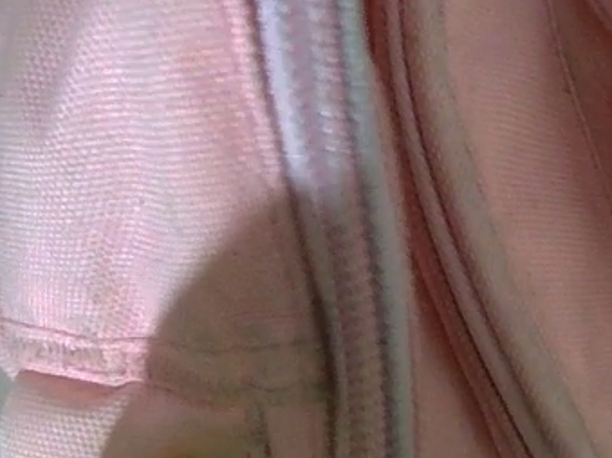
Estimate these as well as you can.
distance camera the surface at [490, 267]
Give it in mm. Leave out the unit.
110

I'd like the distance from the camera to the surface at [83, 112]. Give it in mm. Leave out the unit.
86

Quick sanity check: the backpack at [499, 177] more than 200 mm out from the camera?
No

